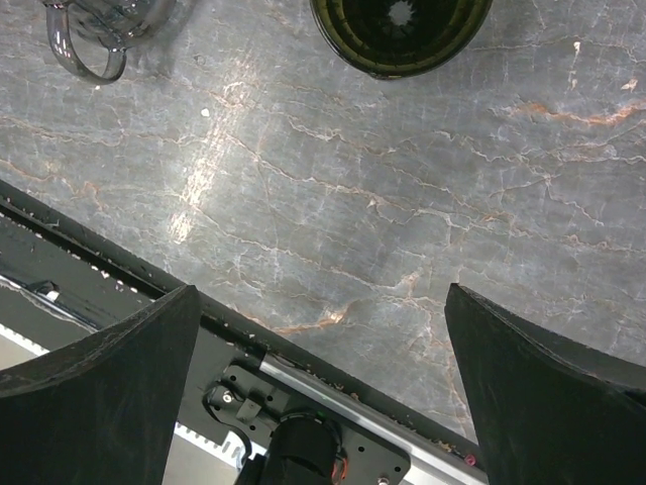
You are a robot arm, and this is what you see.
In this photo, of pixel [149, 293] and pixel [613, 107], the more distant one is pixel [149, 293].
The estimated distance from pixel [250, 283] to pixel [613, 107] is 0.323 metres.
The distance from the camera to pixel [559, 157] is 0.330 metres.
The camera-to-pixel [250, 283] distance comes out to 0.399 metres.
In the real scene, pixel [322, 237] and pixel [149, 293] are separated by 0.180 metres, point to point.
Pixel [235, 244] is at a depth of 0.392 metres.
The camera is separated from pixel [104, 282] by 0.423 metres.
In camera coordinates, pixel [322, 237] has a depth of 0.377 metres.
